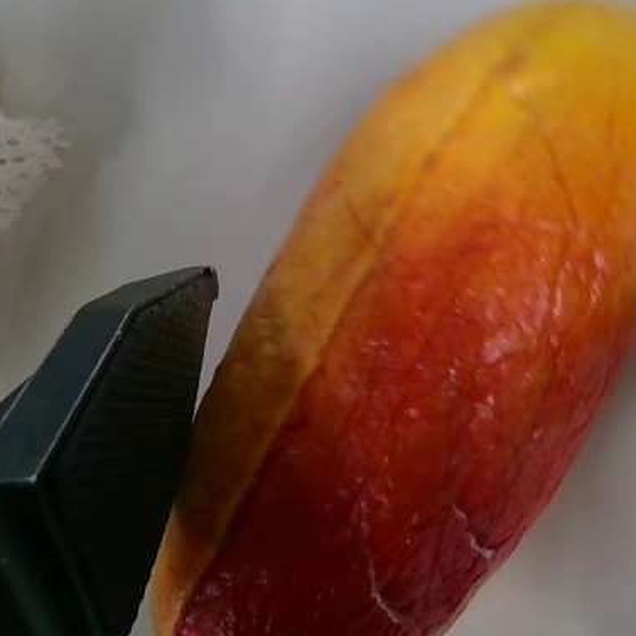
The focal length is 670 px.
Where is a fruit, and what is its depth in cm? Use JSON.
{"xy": [449, 311], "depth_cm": 7.0}
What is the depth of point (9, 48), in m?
0.18
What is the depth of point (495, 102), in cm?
7.8
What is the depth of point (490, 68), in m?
0.08
